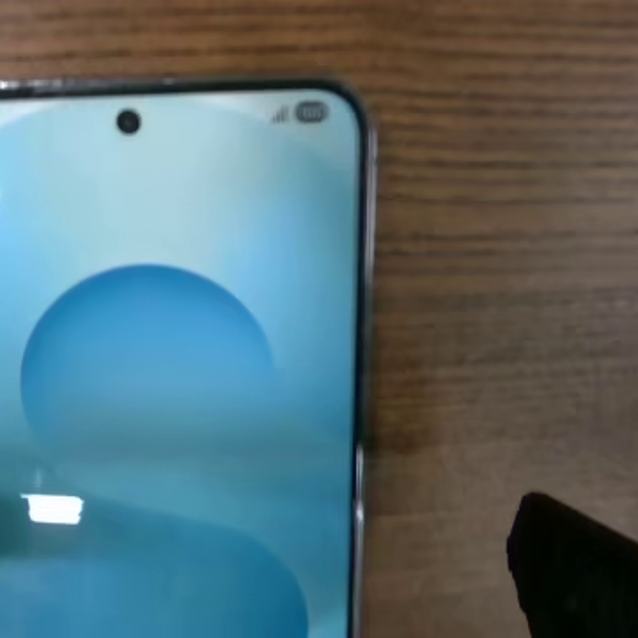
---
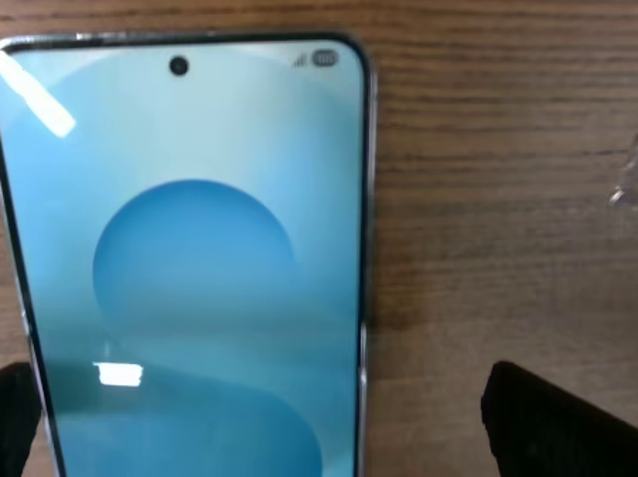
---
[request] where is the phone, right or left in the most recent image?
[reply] Left
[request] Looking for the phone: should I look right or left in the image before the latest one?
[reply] Left
